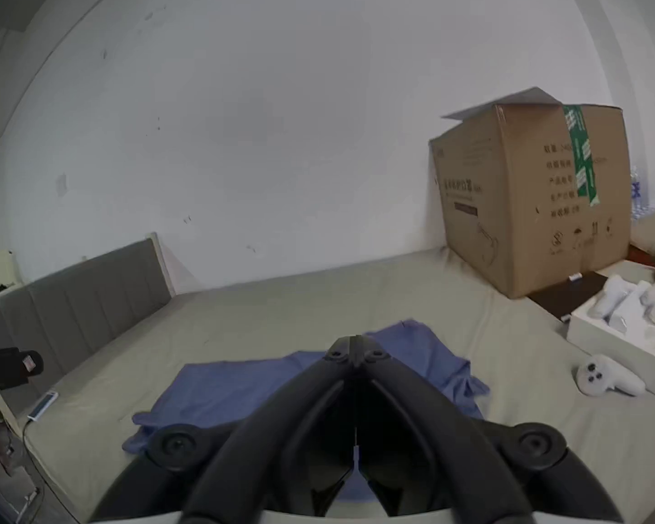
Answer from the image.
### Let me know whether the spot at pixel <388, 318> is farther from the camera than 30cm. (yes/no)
Yes.

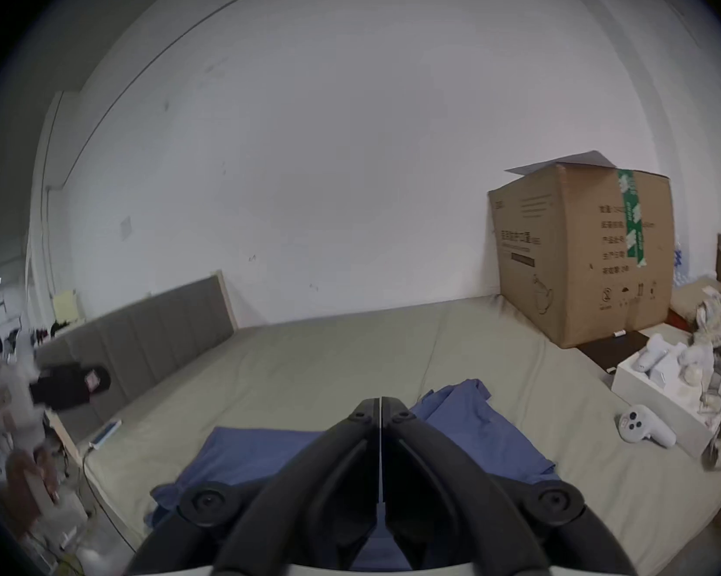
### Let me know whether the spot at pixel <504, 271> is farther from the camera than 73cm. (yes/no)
Yes.

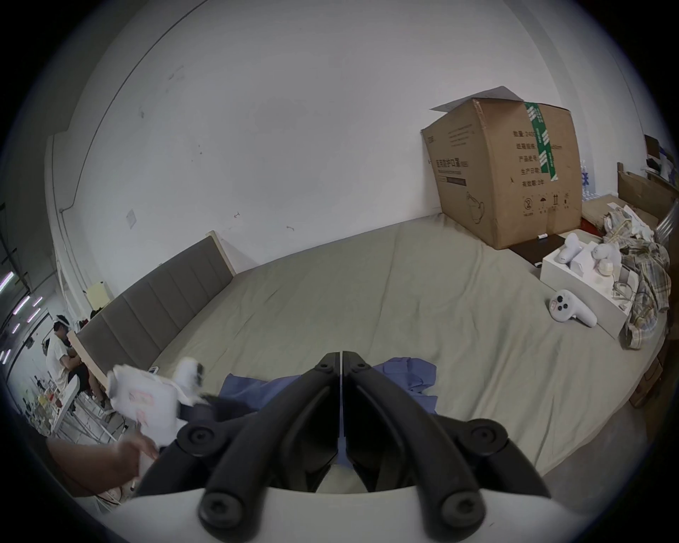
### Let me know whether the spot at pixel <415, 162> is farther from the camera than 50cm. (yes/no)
Yes.

